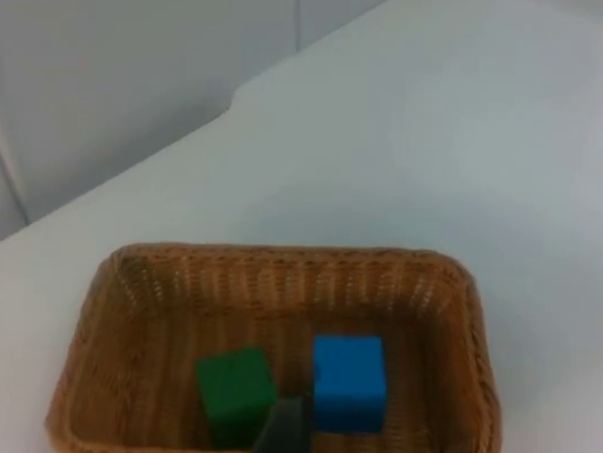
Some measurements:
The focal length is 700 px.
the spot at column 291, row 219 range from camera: 68.3 centimetres
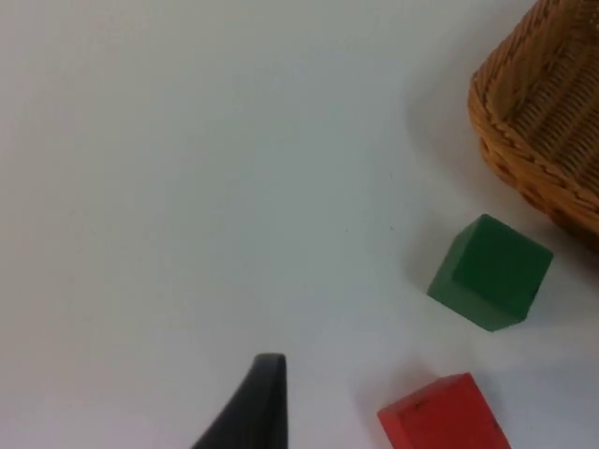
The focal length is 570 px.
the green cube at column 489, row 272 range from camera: 34.2 centimetres
